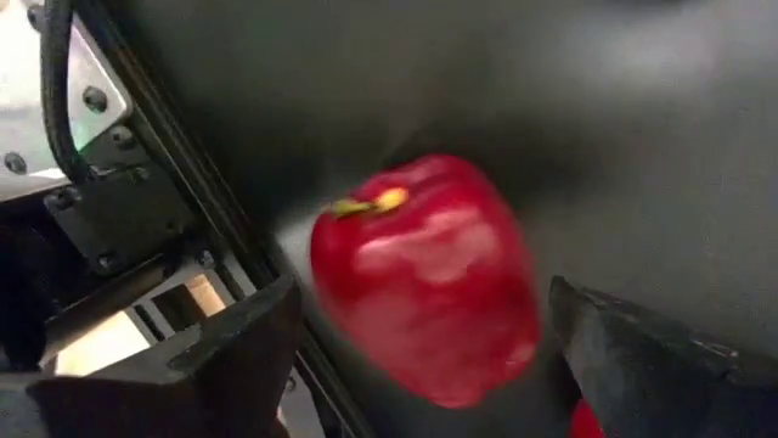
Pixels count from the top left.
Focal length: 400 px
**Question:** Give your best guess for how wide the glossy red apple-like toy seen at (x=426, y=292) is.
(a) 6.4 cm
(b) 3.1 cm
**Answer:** a

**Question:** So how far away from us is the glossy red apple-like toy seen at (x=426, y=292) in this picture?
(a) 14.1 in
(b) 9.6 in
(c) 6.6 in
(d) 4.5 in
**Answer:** d

